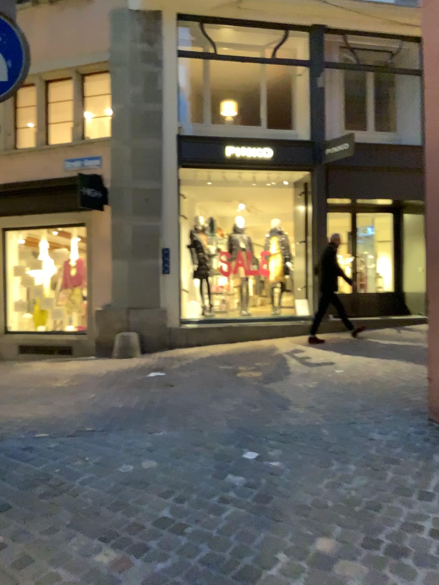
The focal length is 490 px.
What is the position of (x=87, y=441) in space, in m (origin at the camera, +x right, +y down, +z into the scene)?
(-0.90, 1.06, 3.36)

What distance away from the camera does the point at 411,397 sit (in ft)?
12.6

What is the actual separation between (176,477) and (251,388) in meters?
2.03

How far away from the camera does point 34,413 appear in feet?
13.6

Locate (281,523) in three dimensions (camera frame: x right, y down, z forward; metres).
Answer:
(0.27, 1.04, 2.16)

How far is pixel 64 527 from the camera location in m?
2.26

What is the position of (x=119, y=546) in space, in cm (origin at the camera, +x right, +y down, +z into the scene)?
(-42, 111, 210)

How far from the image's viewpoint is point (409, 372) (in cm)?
446

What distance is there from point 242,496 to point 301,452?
0.66 meters

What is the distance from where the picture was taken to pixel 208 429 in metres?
3.46

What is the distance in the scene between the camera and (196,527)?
217 cm

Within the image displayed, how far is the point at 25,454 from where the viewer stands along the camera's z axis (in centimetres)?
316

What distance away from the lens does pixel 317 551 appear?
1955mm

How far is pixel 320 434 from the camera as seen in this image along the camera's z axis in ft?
10.8

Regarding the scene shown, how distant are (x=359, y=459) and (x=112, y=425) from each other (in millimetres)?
1832
